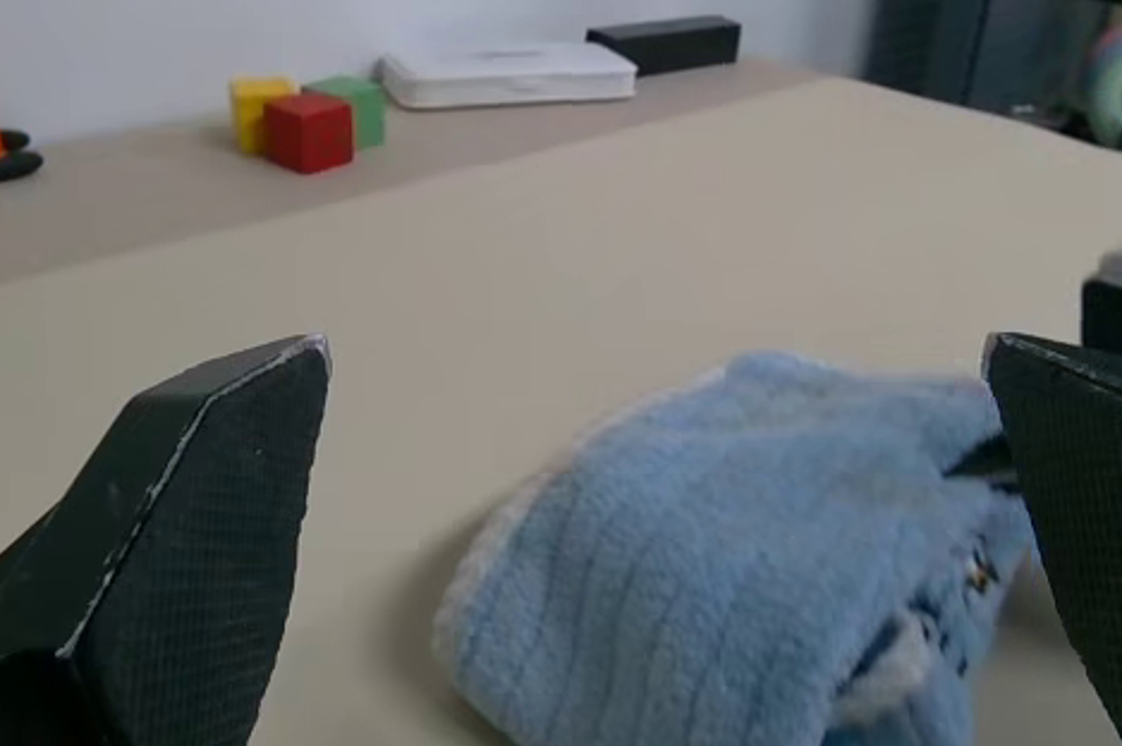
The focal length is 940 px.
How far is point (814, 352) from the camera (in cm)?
40.4
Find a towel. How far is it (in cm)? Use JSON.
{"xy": [728, 615], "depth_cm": 19.7}
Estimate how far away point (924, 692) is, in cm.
19.0
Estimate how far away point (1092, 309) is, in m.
0.293
